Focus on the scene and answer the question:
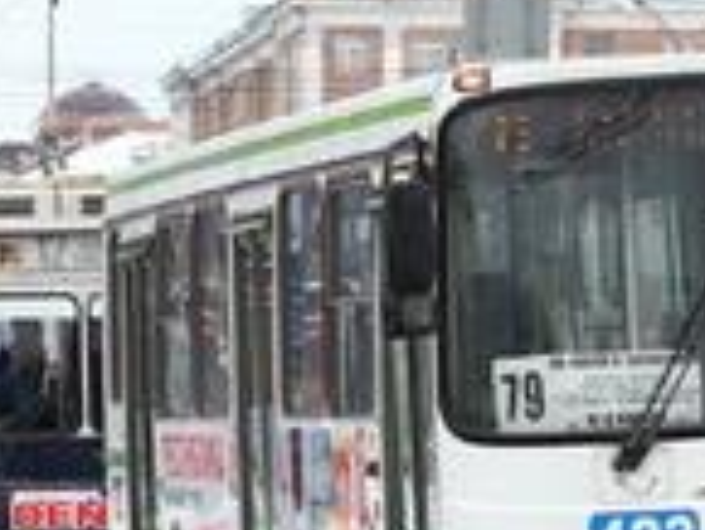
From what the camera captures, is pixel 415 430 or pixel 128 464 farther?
pixel 128 464

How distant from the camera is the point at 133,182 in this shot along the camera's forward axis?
23.3m

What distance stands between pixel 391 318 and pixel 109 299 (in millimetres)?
7322

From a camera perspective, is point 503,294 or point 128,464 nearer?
point 503,294

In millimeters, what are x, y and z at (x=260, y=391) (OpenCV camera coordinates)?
(-383, 526, 19970)

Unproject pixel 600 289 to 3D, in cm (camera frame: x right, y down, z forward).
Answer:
(86, 8, 1669)

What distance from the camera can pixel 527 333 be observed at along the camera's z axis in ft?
54.6

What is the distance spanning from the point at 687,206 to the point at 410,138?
107 cm

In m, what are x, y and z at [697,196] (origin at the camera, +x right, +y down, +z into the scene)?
(1.21, -0.24, 16.69)

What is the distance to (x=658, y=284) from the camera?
16.6 m

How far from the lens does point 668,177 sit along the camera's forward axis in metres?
16.7

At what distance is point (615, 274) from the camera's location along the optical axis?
16.7 m

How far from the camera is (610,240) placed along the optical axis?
16.7 m

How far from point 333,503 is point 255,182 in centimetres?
194

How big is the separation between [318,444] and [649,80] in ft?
8.56

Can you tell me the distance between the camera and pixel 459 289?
658 inches

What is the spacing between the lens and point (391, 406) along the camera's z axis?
17.3 metres

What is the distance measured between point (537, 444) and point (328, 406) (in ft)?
7.14

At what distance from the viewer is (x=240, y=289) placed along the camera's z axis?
2034cm

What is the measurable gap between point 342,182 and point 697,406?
87.4 inches
